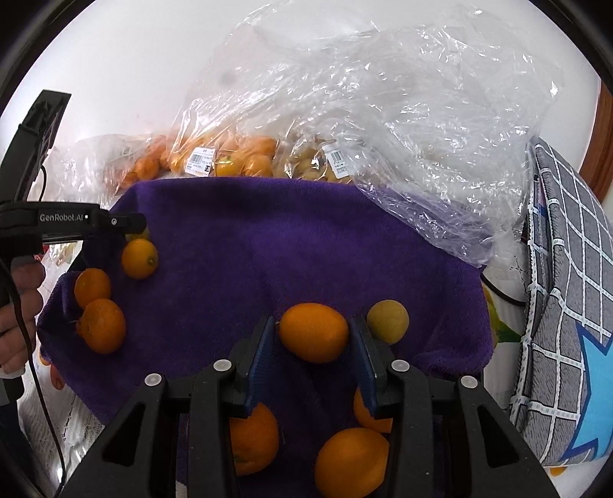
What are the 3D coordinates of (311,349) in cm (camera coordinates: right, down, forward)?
(0.0, 4.3, 10.8)

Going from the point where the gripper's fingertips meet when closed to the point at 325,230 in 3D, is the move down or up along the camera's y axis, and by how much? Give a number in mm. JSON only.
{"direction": "up", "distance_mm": 60}

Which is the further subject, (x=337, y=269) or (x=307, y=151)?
(x=307, y=151)

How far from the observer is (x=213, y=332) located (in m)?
0.138

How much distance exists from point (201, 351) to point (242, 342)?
0.192ft

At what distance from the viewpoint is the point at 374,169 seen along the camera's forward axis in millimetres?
171

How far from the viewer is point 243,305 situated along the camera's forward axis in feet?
0.489

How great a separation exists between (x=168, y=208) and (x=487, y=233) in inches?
11.06

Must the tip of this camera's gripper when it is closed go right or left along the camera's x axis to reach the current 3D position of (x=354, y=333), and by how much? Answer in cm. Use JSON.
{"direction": "right", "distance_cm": 1.9}

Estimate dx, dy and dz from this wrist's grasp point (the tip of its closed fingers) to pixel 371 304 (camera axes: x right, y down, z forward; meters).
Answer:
(0.036, -0.009, 0.014)

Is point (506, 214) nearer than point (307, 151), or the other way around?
point (506, 214)

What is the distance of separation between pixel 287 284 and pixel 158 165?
30.5 cm

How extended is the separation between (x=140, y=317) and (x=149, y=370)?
4.5 centimetres

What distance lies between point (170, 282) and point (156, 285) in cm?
1.4

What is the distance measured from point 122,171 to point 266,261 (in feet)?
0.940

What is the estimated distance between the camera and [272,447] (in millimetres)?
75

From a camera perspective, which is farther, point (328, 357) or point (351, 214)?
point (351, 214)

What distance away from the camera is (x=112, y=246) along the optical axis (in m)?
0.180

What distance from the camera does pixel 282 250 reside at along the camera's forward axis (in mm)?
176

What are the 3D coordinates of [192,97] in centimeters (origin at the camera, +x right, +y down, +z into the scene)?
(-16.7, -23.0, 24.2)

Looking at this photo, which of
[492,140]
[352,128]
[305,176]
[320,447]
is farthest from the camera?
[305,176]

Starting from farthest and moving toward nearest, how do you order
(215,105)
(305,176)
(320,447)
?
(215,105), (305,176), (320,447)

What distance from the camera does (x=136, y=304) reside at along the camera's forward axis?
5.89 inches

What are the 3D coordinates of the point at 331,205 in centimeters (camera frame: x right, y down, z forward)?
(1.6, -4.2, 17.5)

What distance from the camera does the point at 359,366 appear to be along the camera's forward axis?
0.087 meters

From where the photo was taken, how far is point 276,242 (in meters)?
0.181

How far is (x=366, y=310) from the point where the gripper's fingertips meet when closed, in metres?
0.036
